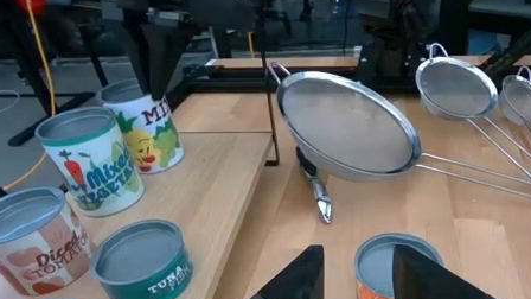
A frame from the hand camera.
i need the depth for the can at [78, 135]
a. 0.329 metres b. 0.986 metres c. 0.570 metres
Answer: a
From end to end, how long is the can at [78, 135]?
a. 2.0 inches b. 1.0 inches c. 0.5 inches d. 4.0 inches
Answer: d
